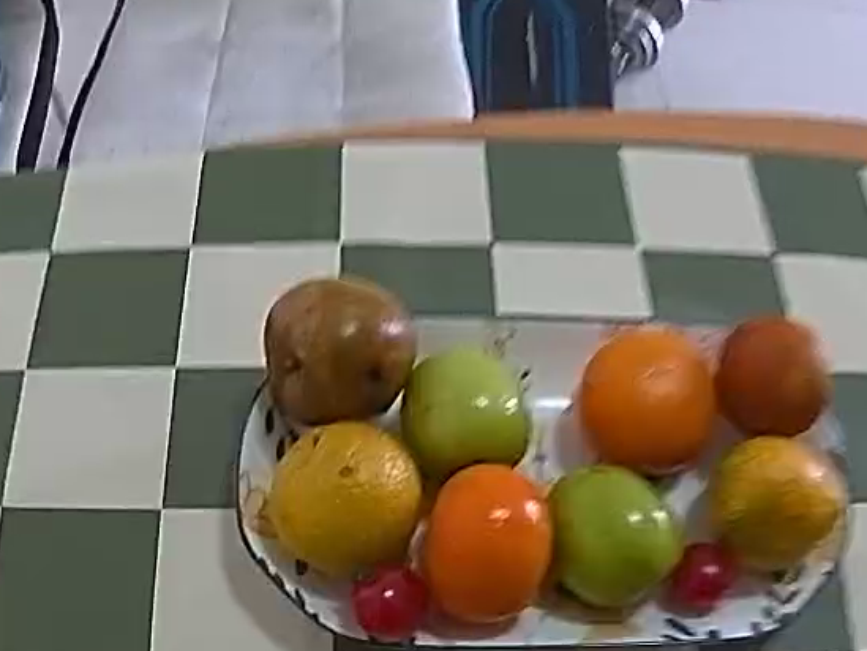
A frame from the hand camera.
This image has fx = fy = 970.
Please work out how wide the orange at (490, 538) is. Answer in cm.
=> approx. 5.0 cm
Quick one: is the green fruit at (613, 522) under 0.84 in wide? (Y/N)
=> N
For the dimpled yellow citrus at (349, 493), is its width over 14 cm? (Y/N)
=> N
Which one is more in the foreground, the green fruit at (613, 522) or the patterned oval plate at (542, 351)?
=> the green fruit
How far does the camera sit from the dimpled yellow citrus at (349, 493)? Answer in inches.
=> approx. 14.6 in
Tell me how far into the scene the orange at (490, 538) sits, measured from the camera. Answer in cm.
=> approx. 36.7 cm
